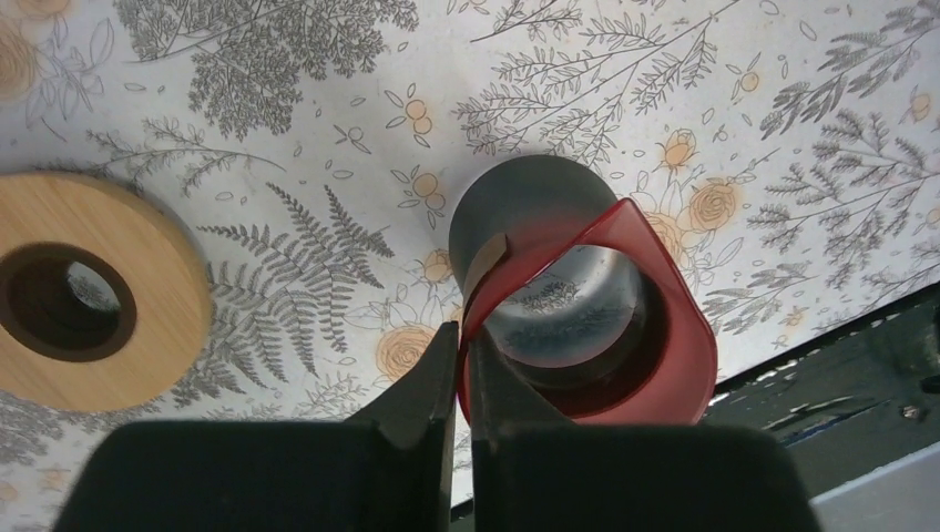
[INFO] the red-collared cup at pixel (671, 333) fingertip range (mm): 70
